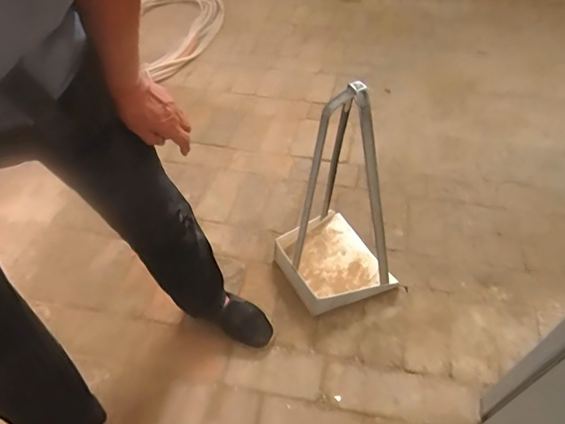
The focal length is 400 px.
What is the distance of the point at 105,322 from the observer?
1.130m

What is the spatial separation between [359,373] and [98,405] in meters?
0.602

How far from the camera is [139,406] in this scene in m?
0.967

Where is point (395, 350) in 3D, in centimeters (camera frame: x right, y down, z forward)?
(29.4, 35.9, 102.6)

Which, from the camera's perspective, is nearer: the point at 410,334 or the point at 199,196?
the point at 410,334

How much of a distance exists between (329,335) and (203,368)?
12.93 inches

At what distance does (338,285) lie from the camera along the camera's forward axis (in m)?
1.147

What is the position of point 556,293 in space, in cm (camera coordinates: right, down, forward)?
(75.7, 22.4, 106.4)

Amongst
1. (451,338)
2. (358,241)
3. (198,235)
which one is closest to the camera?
(198,235)

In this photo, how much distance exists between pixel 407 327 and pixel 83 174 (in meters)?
0.860

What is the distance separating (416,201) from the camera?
4.586ft

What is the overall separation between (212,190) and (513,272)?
980mm

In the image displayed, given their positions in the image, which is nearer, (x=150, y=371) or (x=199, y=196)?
(x=150, y=371)

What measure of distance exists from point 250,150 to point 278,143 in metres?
0.127

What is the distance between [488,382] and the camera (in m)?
1.000

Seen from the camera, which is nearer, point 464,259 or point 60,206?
point 464,259

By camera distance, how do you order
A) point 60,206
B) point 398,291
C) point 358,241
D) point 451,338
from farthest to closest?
point 60,206 → point 358,241 → point 398,291 → point 451,338

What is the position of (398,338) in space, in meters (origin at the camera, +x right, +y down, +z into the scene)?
(0.308, 0.332, 1.044)

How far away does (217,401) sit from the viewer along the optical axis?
0.973 metres

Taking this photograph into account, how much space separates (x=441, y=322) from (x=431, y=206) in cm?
43.0

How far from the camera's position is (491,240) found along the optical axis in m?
1.234

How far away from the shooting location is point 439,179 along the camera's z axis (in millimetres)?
1511

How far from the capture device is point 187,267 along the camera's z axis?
885 mm
